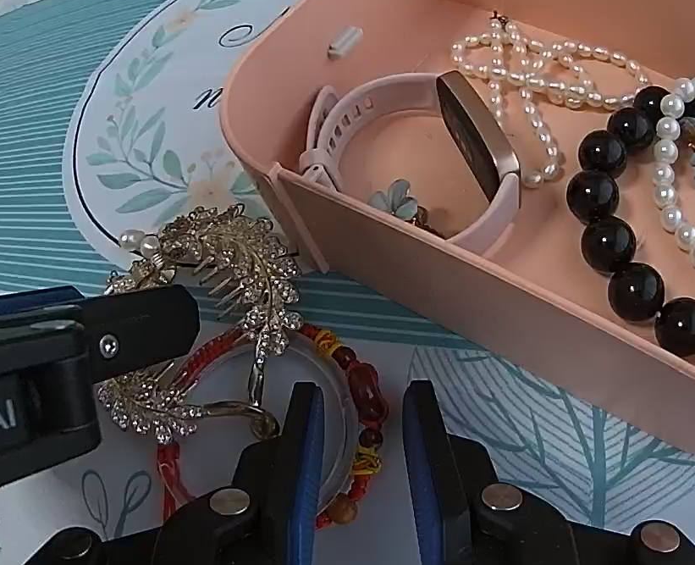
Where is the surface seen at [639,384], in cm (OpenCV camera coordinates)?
(5.9, 2.1, 9.2)

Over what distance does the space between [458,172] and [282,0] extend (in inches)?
5.32

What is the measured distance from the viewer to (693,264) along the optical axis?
121 mm

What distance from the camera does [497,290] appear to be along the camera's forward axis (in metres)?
0.095

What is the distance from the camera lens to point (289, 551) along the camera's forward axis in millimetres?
71

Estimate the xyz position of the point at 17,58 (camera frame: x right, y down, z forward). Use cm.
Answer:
(-21.9, -14.7, 27.0)

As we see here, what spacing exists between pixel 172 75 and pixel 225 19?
0.040m

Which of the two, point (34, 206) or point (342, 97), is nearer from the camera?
point (342, 97)

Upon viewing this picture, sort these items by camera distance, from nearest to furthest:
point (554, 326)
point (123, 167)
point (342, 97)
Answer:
point (554, 326) < point (342, 97) < point (123, 167)

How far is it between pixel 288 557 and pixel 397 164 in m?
0.121

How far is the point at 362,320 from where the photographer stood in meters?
0.143

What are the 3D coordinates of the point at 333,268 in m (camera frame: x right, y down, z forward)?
(-0.004, -0.004, 0.150)

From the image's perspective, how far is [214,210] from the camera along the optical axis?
0.159m

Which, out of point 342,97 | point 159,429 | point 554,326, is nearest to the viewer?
point 554,326

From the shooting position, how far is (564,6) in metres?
0.159

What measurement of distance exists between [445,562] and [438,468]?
0.020 metres

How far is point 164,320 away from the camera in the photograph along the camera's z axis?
0.389ft

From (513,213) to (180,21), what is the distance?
19.8 cm

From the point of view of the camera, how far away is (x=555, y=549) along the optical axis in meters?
0.064

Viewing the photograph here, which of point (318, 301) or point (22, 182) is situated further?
point (22, 182)

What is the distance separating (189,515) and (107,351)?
0.043 metres

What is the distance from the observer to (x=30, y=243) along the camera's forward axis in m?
0.188

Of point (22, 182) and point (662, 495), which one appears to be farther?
point (22, 182)
